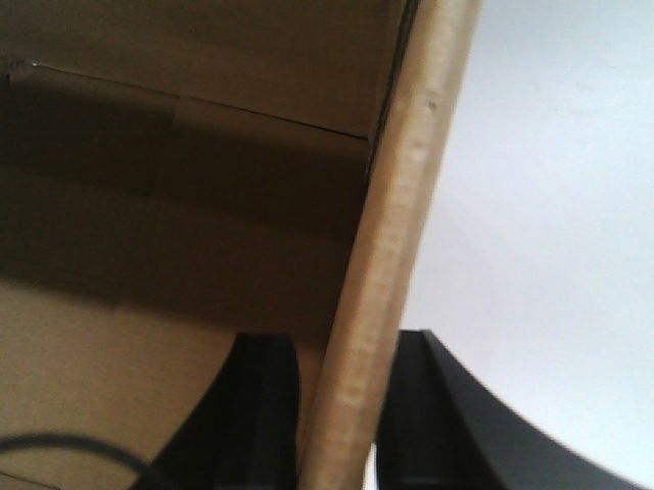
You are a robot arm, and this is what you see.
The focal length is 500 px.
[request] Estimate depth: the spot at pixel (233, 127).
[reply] ~14.1 inches.
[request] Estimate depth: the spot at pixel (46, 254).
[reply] ~13.3 inches.
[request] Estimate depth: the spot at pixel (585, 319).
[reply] ~13.0 inches.
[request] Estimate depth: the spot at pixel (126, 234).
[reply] ~13.4 inches.
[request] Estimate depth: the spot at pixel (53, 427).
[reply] ~11.5 inches.
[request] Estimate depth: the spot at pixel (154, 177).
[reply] ~13.8 inches.
